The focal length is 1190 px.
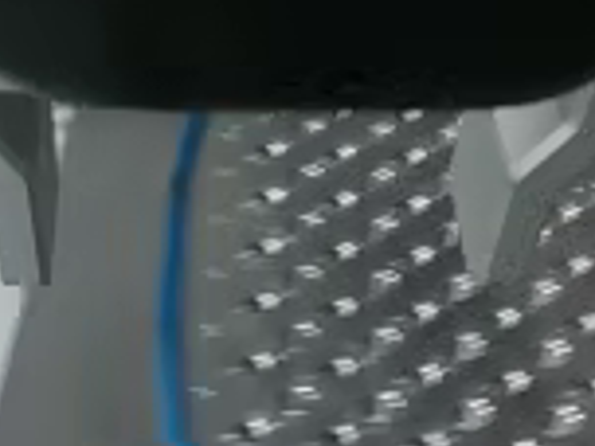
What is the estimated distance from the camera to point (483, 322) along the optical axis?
30.5cm

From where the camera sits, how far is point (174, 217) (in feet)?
1.055

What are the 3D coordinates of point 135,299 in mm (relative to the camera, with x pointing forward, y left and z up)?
(306, 42, -20)

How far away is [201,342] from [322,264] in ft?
0.135

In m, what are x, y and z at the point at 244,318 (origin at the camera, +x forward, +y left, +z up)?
(0.302, 0.013, -0.024)

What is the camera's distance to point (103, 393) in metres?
0.284

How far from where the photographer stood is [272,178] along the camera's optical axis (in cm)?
34.0

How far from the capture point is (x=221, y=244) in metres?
0.321

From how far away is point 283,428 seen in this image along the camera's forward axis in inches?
10.97

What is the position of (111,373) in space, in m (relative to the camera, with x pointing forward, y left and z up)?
(0.288, 0.045, -0.037)

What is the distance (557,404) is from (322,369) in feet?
0.180

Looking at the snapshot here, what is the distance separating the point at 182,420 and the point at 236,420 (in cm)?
1.3

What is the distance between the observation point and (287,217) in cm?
32.9

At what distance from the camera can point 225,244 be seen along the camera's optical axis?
0.321 m

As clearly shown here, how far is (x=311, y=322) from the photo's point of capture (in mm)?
302

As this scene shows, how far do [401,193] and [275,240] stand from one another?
0.131 feet

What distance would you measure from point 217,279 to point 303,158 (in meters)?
0.054
